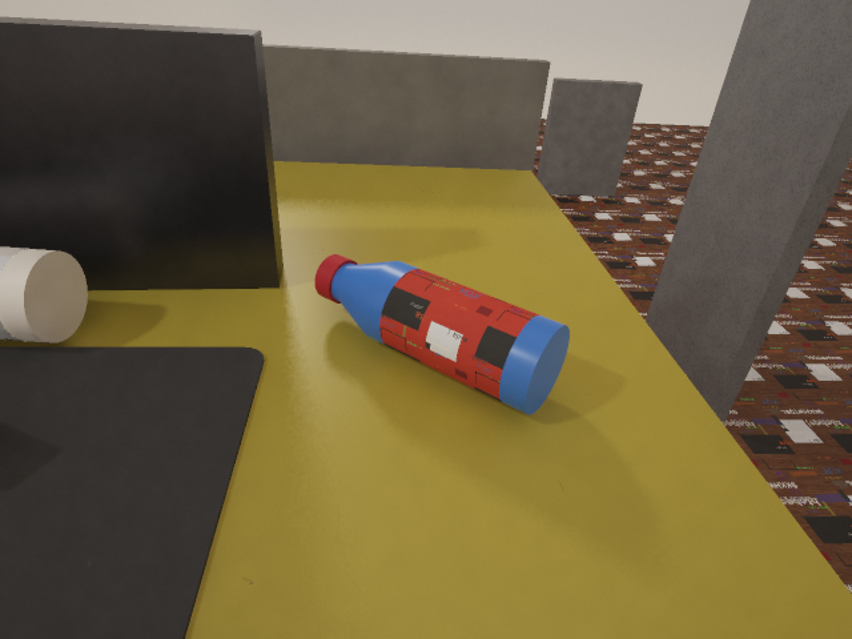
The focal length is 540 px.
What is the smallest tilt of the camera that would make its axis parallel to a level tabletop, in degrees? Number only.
32

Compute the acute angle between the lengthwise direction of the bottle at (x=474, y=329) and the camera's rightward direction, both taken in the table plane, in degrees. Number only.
36

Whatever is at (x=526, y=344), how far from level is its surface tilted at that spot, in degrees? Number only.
35

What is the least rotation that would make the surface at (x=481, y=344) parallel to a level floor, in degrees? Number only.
56

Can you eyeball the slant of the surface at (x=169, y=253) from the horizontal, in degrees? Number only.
90

